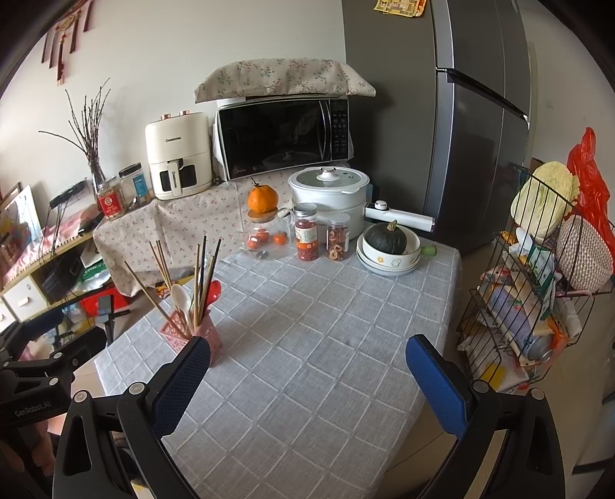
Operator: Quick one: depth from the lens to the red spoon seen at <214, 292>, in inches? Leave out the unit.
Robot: 14.6
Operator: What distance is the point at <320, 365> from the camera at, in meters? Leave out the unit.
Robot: 0.404
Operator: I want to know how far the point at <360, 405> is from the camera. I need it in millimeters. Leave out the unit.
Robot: 337
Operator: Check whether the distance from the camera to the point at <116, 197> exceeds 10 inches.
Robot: yep
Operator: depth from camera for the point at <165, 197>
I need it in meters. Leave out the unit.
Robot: 0.685
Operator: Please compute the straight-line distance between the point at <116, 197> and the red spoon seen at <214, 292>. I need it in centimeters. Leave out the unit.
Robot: 63.1
